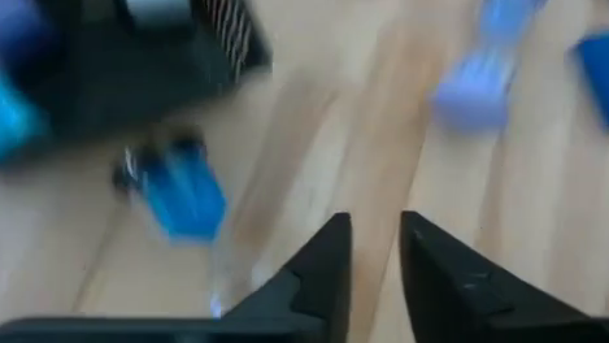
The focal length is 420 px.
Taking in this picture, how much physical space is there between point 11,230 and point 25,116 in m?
0.06

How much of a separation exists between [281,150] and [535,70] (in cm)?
17.0

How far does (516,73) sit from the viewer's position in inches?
9.90

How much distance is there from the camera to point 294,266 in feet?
0.24

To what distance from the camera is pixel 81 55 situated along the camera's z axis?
0.22 metres

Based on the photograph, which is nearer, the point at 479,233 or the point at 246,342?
the point at 246,342

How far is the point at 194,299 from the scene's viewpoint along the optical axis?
0.696 ft

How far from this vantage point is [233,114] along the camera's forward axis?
22.7cm

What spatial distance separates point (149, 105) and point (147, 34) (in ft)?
0.12

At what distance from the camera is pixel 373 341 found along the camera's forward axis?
219 mm

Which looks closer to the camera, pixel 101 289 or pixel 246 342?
pixel 246 342

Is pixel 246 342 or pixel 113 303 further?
pixel 113 303

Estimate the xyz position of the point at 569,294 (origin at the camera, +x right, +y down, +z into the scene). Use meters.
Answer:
(0.154, 0.072, 0.234)

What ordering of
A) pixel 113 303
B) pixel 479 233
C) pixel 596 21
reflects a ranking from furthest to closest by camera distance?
1. pixel 596 21
2. pixel 479 233
3. pixel 113 303

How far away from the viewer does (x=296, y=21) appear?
0.24 metres

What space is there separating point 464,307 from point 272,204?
16.4cm

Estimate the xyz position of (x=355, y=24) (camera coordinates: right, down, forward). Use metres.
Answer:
(0.030, -0.087, 0.243)

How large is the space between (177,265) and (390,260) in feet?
0.36

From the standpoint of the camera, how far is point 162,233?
0.21m

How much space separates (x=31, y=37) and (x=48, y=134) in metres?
0.04

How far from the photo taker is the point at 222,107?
22.7cm

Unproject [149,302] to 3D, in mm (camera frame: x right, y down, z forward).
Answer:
(-73, 62, 210)

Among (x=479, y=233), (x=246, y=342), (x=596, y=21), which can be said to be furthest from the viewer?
(x=596, y=21)
